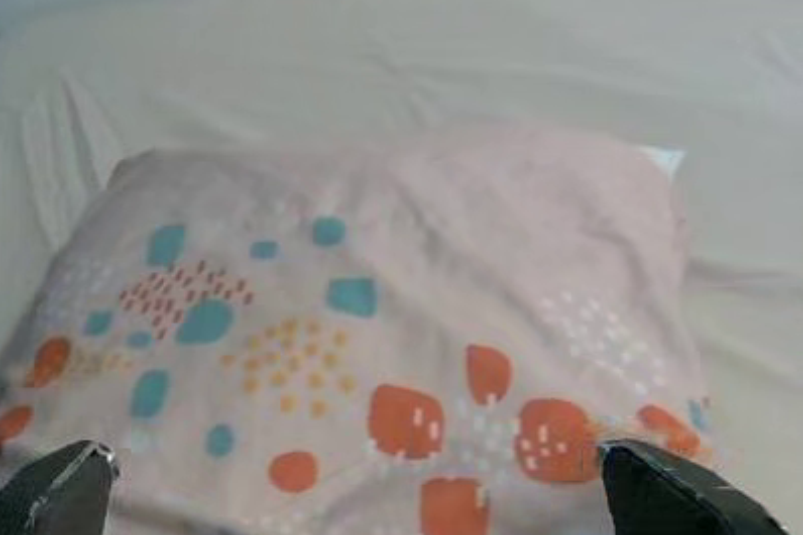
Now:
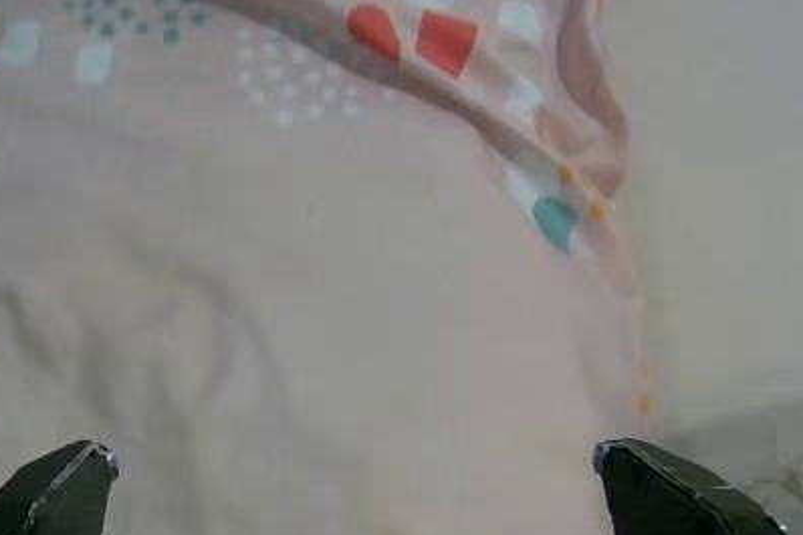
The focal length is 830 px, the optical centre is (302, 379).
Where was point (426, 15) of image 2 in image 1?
out of view
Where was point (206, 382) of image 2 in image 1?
out of view
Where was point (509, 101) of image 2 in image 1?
out of view
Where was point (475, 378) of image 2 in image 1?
out of view
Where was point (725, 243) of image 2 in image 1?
out of view
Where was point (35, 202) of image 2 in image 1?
out of view
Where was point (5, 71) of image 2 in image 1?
out of view
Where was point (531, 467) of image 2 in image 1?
out of view
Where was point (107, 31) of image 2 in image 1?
out of view
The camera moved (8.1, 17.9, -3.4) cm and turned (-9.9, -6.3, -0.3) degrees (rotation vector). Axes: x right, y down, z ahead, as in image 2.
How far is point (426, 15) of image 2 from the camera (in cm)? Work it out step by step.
Same point in image 1: out of view, so can't triangulate
Estimated depth ≈ 32.0 cm
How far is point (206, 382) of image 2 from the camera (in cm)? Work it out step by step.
Same point in image 1: out of view, so can't triangulate
Estimated depth ≈ 26.3 cm
